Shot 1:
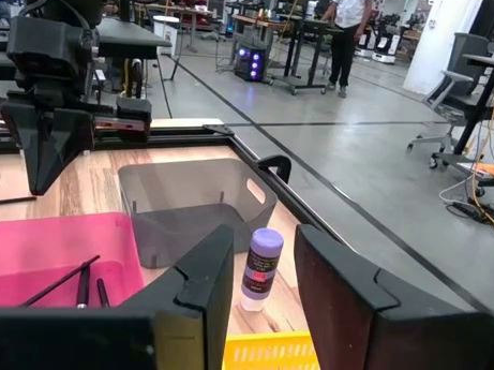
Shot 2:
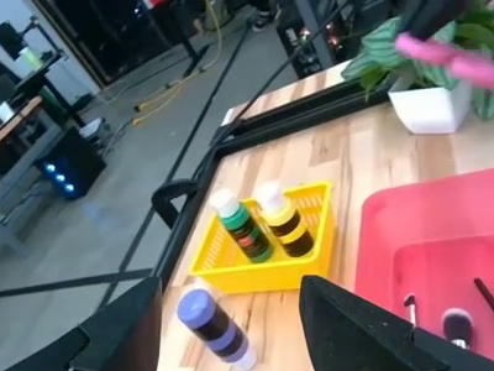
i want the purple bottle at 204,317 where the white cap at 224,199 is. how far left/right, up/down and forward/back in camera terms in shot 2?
right by 2.3 cm, then up by 10.6 cm, then forward by 10.2 cm
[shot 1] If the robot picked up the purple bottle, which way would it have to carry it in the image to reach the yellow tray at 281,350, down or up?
down
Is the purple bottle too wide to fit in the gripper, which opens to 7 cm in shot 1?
no
